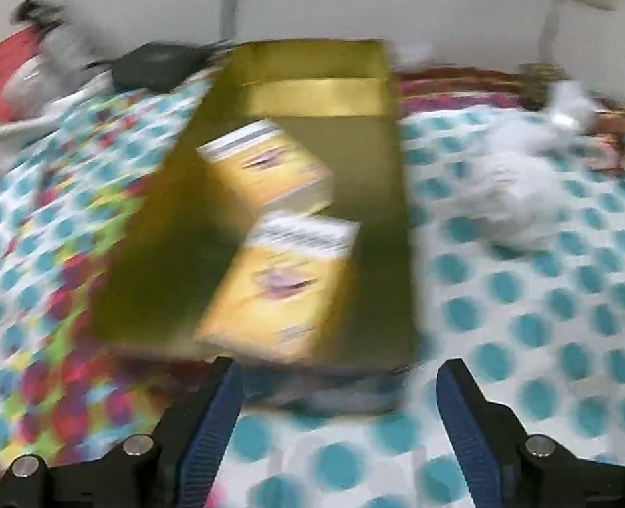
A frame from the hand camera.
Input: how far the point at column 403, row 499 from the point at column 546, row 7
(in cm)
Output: 50.8 cm.
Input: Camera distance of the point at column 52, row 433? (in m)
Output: 0.189 m.
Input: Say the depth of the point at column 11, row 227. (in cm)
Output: 32.2 cm.
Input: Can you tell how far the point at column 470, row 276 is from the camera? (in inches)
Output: 9.6 in.
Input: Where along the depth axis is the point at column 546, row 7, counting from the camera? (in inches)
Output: 14.1 in.
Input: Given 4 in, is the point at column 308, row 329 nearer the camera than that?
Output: Nope.
